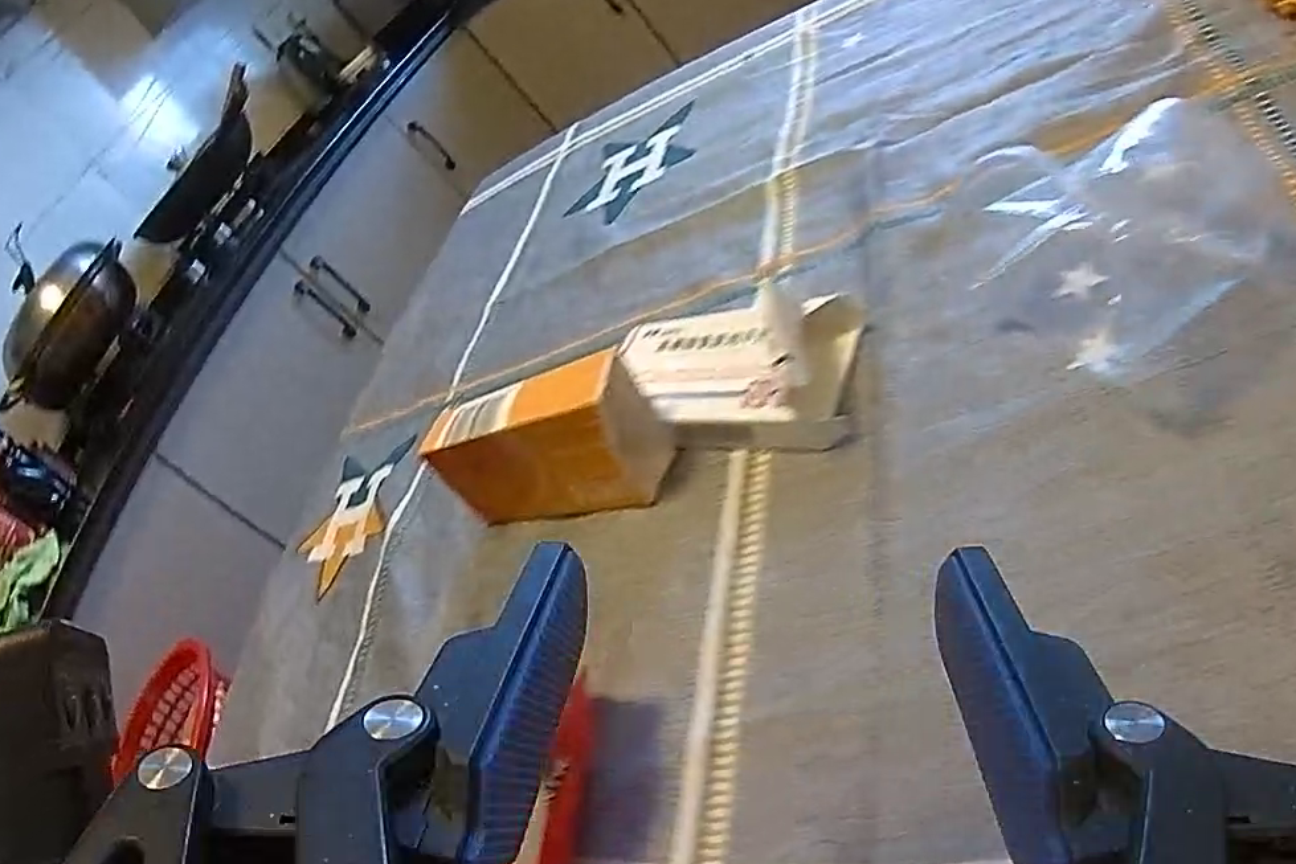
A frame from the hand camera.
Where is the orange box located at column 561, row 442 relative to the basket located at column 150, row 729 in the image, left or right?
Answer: right
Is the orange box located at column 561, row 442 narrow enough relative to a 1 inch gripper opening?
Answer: no
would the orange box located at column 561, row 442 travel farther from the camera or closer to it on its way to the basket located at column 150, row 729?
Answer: farther
